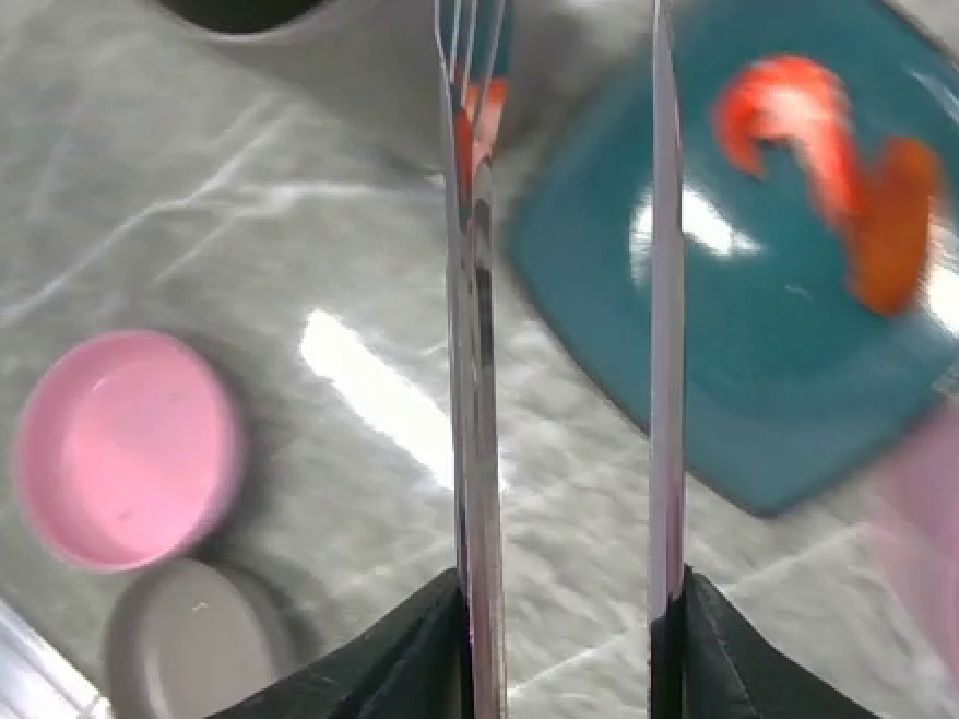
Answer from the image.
**What's the left-right separation from the fingertips to the teal plate seen at 761,422 (centimetres)? Just the number. Count right as positive.**
7.0

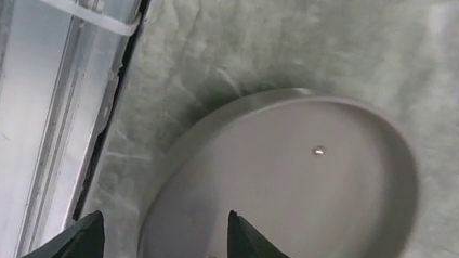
**What's the left-right separation from the fingertips to the grey lid seen at 300,195 (centimetres)? Just the number. Count right as positive.**
5.7

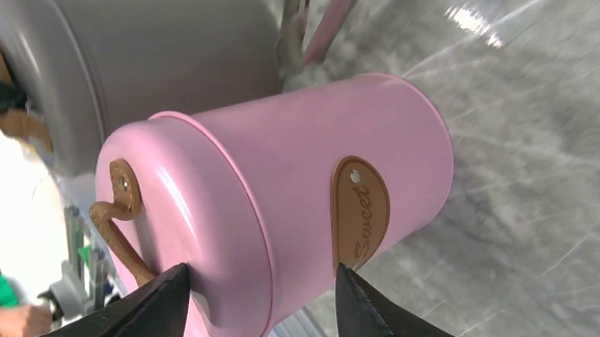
**What's the left-right separation from the fingertips to the brown label seen at 362,212 (centimetres)? Just the number. Positive means right.**
3.9

